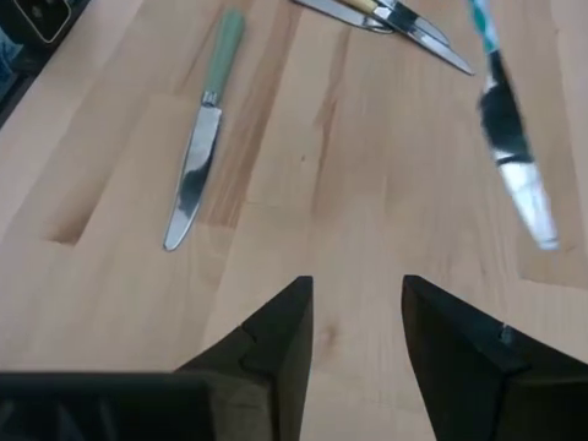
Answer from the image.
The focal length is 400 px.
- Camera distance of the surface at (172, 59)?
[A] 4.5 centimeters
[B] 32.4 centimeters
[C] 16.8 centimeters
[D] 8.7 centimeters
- B
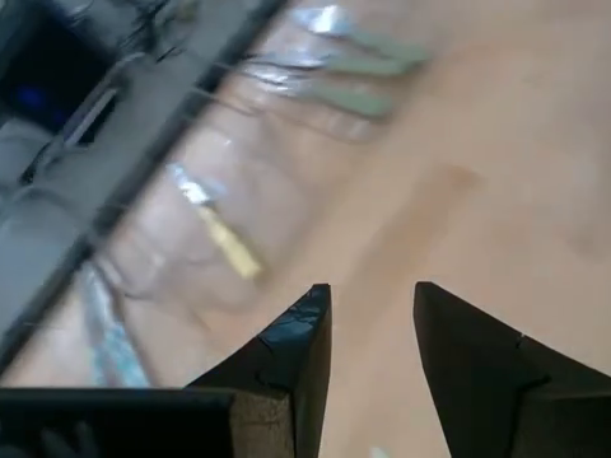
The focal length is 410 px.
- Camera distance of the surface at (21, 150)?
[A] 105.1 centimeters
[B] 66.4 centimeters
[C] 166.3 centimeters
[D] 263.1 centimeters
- D
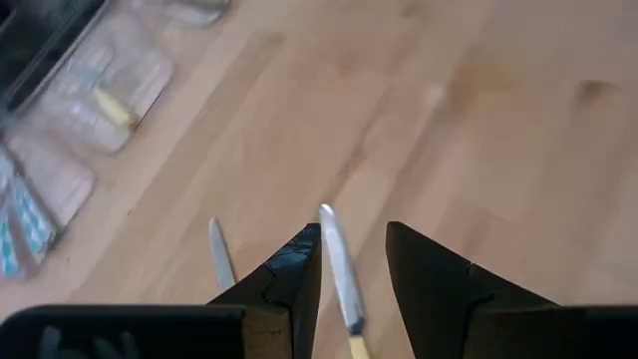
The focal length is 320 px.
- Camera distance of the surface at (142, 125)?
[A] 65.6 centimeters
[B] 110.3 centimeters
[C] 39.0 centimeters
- C
